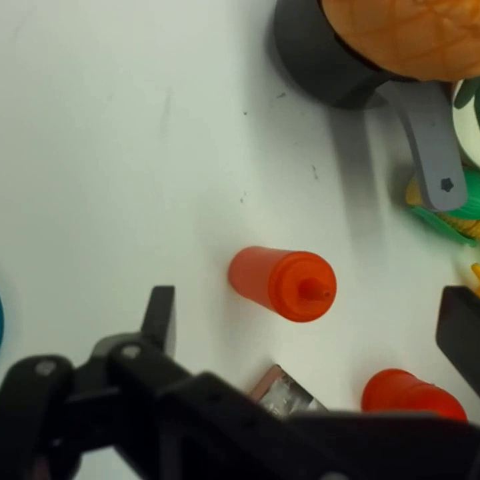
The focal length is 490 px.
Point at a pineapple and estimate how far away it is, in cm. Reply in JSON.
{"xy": [428, 33], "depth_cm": 21.6}
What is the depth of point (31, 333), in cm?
30.1
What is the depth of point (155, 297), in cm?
14.6
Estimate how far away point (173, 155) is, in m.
0.317
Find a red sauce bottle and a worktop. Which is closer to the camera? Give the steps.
Red sauce bottle: pixel (271, 281), depth ~ 24.7 cm
Worktop: pixel (81, 167), depth ~ 30.8 cm
Depths: 24.7 < 30.8
Closer to the camera: red sauce bottle
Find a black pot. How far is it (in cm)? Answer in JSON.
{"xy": [321, 63], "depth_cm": 29.6}
